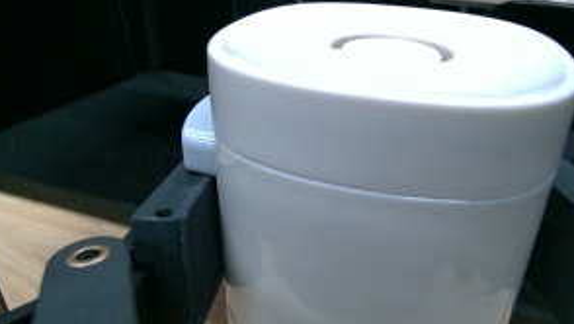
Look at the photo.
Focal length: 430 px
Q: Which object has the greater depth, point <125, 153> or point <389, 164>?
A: Point <125, 153>.
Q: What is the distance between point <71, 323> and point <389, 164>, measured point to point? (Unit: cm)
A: Approximately 4.5 cm.
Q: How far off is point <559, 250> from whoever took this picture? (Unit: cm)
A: Approximately 7.3 cm.
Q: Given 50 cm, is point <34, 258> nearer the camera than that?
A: Yes.
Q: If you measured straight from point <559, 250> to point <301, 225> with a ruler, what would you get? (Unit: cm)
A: Approximately 4.8 cm.
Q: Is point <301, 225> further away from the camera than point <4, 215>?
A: No.
